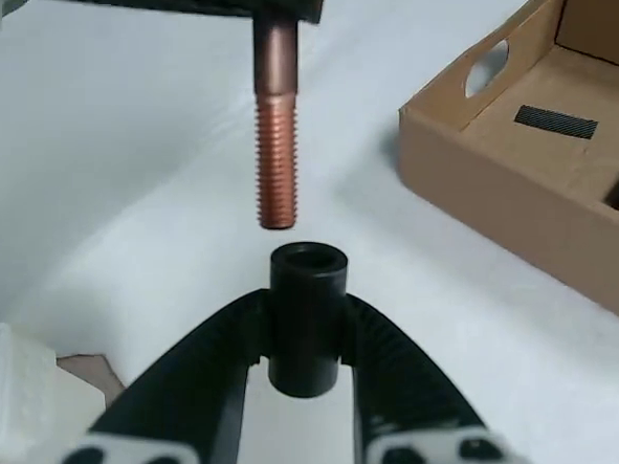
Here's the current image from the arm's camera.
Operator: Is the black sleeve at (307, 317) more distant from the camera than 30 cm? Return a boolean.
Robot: False
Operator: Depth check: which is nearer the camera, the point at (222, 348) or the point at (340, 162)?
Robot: The point at (222, 348)
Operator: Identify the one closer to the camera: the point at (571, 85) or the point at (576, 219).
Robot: The point at (576, 219)
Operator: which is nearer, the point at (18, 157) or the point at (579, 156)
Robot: The point at (579, 156)
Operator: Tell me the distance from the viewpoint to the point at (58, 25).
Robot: 53.2 cm
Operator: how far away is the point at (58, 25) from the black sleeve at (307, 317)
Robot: 55.1 cm
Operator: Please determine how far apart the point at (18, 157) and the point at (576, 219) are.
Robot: 42.1 cm
